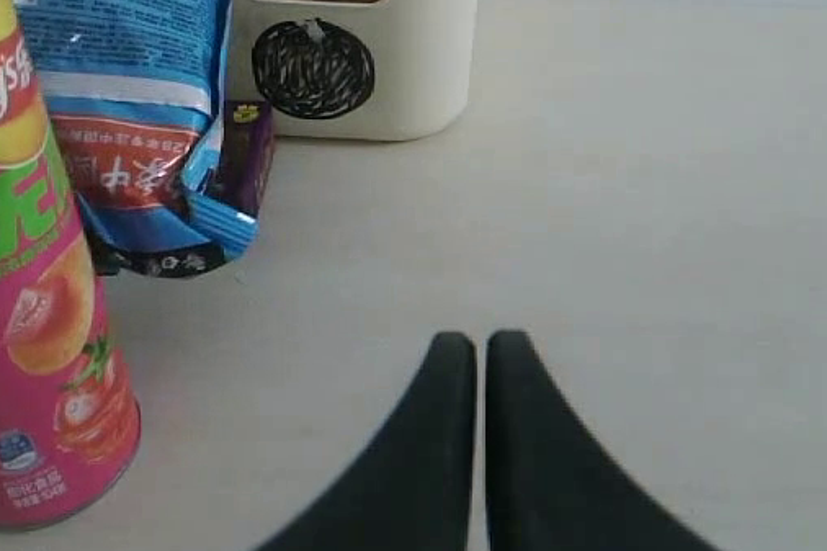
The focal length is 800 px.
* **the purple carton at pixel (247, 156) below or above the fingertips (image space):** above
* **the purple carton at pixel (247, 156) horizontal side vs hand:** left
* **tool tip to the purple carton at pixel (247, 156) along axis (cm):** 28.8
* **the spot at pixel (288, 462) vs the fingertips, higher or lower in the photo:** lower
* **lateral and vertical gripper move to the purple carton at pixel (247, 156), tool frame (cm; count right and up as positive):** (-12.1, -6.4)
